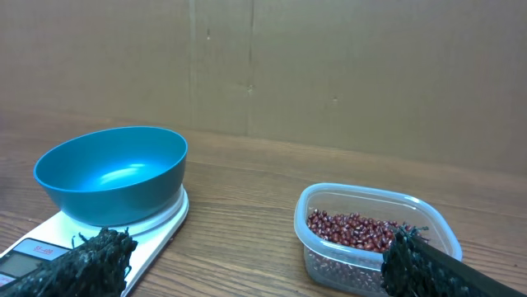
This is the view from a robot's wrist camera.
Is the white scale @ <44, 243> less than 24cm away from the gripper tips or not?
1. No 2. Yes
1
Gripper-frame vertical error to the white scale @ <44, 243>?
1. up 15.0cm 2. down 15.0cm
2
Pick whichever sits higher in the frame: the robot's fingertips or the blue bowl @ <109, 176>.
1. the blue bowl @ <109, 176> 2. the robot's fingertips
1
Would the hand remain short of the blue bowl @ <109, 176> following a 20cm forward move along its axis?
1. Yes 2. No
1
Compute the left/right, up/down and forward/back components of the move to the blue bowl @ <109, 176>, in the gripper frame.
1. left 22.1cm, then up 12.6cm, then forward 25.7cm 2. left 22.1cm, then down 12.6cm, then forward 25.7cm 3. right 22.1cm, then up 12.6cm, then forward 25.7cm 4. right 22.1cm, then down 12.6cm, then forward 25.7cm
2
